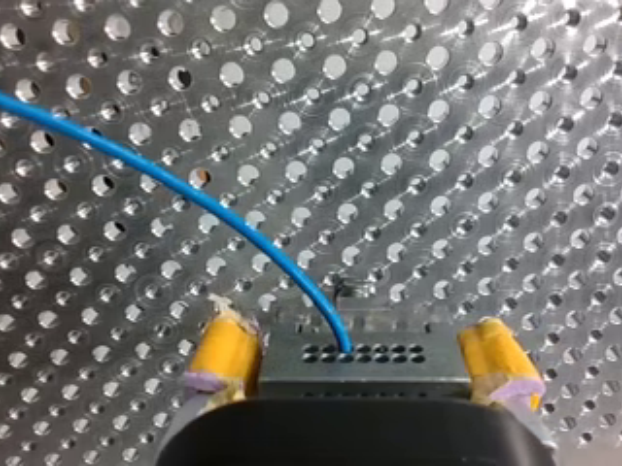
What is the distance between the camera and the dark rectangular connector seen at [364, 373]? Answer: Somewhere near 11.3 centimeters.
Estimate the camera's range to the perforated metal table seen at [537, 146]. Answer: Roughly 23.7 centimeters.
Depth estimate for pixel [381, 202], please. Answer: 24.9 centimeters from the camera.
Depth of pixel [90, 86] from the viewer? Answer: 23.8 centimeters or so.
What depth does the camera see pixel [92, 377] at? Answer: Close to 28.7 centimeters.
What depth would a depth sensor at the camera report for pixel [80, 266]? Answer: The depth is 26.6 centimeters.
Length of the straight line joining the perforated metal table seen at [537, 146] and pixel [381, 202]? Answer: Estimated: 6.8 centimeters.
